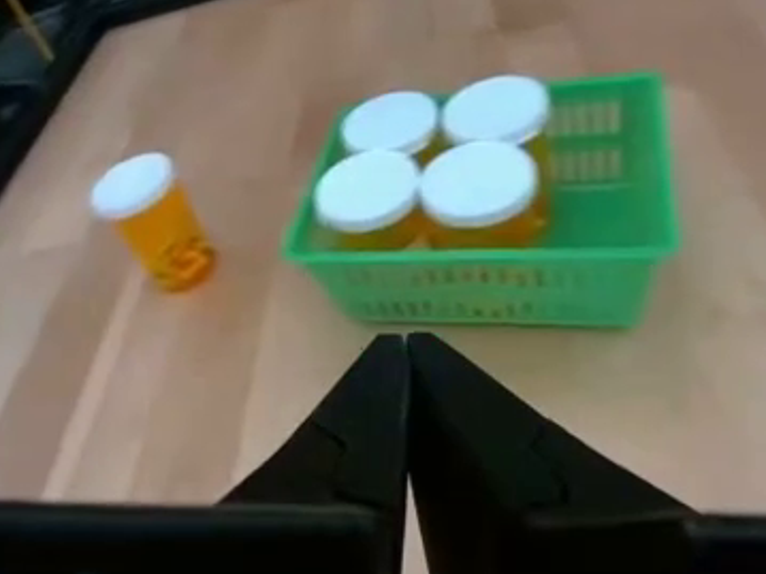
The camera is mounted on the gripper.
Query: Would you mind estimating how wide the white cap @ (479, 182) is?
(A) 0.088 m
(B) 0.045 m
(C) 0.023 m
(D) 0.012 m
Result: (B)
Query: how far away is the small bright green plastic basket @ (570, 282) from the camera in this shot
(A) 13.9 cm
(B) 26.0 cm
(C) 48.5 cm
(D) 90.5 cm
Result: (B)
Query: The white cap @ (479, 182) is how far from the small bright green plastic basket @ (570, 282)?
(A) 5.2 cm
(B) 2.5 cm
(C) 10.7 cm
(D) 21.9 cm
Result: (A)
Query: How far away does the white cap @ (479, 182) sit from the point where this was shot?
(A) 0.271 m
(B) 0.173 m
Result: (A)
